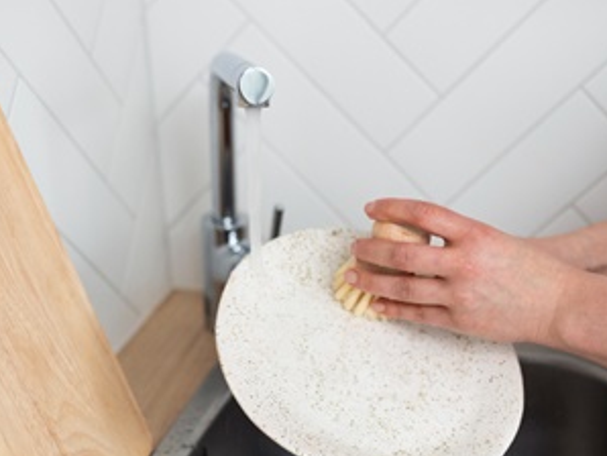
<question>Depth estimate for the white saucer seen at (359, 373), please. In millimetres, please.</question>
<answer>1053</answer>
